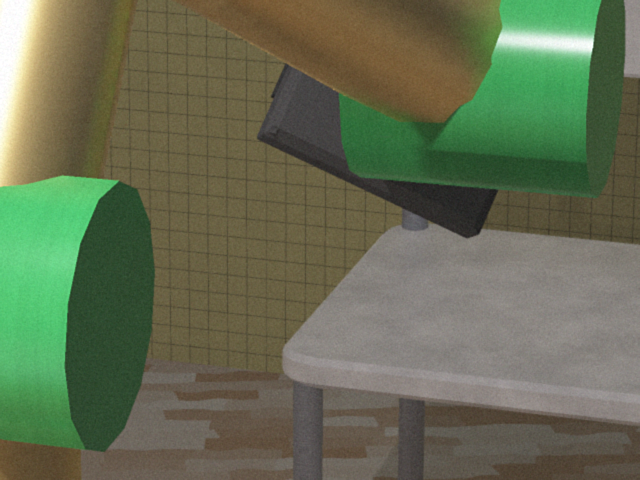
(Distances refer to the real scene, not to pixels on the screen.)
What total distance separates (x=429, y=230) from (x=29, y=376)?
2161 mm

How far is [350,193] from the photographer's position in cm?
374.3

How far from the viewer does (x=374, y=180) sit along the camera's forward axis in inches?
46.80

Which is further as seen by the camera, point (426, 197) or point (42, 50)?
point (426, 197)

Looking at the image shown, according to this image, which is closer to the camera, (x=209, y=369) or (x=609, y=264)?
(x=609, y=264)

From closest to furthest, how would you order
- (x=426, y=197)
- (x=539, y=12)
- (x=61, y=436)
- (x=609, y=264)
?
(x=61, y=436), (x=539, y=12), (x=426, y=197), (x=609, y=264)

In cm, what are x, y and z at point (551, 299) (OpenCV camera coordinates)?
(22.6, 5.8, 279.4)

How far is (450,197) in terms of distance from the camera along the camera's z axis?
3.912 feet

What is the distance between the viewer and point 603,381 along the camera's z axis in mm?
2591

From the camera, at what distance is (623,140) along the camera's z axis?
3.61m

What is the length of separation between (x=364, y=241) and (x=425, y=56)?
275.8cm

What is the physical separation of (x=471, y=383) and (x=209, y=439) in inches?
42.62

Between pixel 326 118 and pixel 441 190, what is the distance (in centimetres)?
5.7

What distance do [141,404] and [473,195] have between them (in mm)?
2581

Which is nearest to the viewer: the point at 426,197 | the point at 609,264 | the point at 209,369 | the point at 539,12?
the point at 539,12

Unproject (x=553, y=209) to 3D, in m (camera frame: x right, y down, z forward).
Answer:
(0.299, -0.039, 3.667)

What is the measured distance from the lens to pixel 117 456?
3.58 meters

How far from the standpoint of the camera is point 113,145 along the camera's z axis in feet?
12.54

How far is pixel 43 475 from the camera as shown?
0.88 m

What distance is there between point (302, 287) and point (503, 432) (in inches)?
13.62

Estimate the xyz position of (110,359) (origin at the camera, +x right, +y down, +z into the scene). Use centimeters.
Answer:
(-6.4, 3.6, 87.5)

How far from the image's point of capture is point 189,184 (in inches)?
149.88
